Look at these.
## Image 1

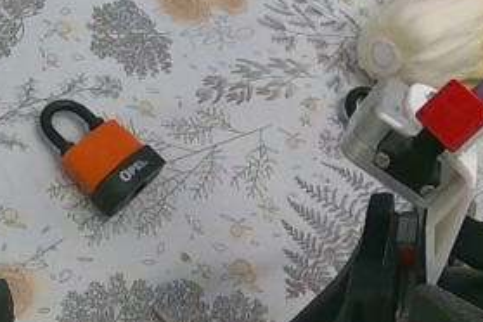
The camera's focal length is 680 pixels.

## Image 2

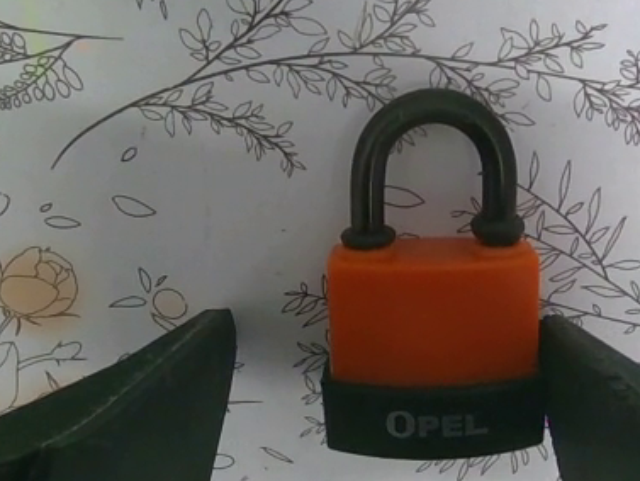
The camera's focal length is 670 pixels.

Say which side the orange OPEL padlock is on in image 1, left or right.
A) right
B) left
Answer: B
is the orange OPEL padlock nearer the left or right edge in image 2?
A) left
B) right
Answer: B
